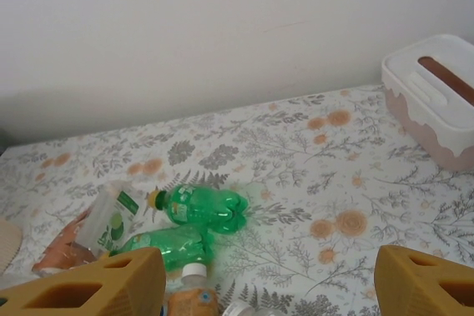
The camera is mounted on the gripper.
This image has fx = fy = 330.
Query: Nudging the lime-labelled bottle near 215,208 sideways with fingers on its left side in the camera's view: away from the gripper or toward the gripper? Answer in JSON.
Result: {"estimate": "toward the gripper"}
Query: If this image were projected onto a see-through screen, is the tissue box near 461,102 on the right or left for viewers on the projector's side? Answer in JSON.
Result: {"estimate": "right"}
